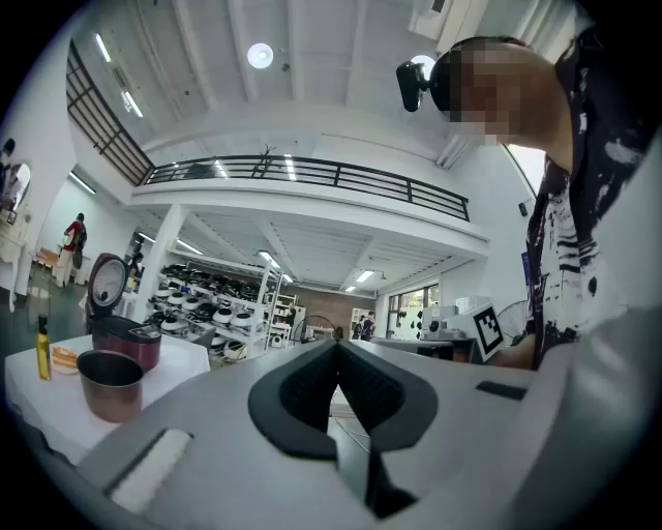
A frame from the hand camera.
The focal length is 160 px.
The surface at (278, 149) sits sixteen feet from the camera.
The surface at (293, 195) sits seven feet from the camera.
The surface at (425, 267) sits twelve feet from the camera.
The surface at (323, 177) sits eight feet from the camera.
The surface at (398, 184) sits eight feet from the camera.
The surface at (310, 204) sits seven feet from the camera.
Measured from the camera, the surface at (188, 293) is six feet away.
